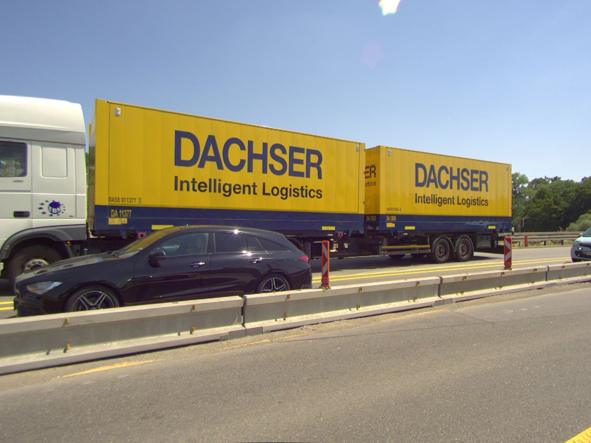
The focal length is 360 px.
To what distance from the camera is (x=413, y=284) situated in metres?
6.61

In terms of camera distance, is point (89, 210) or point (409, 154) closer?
point (89, 210)

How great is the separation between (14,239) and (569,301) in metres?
10.9

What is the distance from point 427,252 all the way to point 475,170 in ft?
12.9

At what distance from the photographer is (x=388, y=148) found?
1253 cm

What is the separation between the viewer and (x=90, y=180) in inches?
298

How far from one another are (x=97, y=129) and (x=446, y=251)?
1250cm

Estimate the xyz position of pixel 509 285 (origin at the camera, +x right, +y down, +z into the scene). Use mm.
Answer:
(4677, 1358, 8225)

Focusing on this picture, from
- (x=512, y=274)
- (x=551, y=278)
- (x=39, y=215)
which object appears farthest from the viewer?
(x=551, y=278)

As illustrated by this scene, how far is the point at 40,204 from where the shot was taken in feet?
23.3

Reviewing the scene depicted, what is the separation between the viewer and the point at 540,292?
26.9ft

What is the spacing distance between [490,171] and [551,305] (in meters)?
10.2

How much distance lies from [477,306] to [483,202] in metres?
10.1

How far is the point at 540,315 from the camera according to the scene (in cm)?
623

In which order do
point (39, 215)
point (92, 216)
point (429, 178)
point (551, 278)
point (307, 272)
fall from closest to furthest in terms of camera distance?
point (307, 272), point (39, 215), point (92, 216), point (551, 278), point (429, 178)

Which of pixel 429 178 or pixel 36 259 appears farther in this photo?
pixel 429 178

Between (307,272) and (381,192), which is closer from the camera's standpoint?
(307,272)

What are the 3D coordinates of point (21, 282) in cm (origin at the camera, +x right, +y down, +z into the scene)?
(-561, 120, 716)

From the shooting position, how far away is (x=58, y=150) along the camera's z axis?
23.8 feet

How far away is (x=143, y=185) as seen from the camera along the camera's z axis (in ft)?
26.7

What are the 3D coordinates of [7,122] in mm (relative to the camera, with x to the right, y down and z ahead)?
(-5594, -1845, 6799)

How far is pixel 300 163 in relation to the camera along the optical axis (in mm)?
10511

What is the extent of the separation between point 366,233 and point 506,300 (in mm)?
7348
